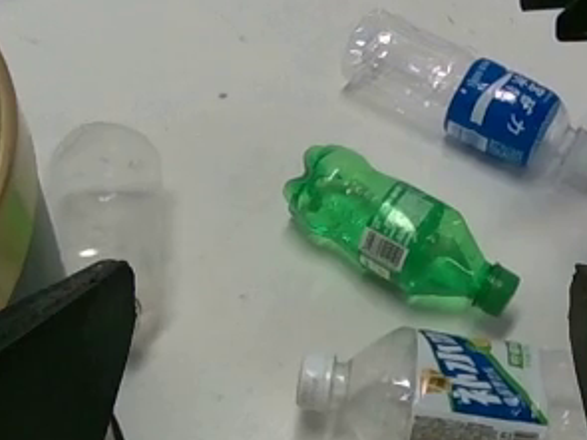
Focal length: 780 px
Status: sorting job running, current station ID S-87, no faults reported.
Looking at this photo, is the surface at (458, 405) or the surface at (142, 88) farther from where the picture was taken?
the surface at (142, 88)

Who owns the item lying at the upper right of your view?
I can't tell who owns it from a photo.

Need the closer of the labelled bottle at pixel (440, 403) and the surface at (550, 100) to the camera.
the labelled bottle at pixel (440, 403)

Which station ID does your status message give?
The station ID is S-87.

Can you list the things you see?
I see a green plastic bottle, three clear plastic bottles, part of a round tan-rimmed object at the left edge, and my dark gripper parts, over a white surface.

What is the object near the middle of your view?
It's a green plastic bottle with a green cap, lying on its side.

